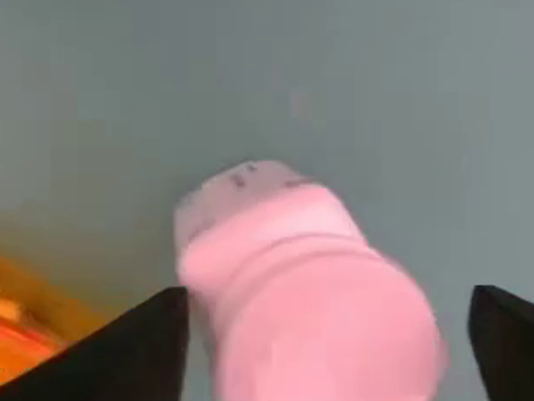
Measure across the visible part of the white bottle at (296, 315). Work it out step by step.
Actual size ~ 3.5 cm
Edges: (214, 343), (411, 278)
Apparent size = sqrt((411 - 214)**2 + (343 - 278)**2) = 207 px
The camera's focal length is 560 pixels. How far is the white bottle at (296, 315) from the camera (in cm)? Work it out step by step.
Distance from the camera = focal length * actual size / apparent size = 560 * 3.5 / 207 = 9.5 cm
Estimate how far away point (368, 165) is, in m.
0.17
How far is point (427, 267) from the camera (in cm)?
18.3
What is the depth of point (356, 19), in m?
0.16
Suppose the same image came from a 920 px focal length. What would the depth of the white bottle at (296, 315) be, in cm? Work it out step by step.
Distance from the camera = focal length * actual size / apparent size = 920 * 3.5 / 207 = 15.6 cm
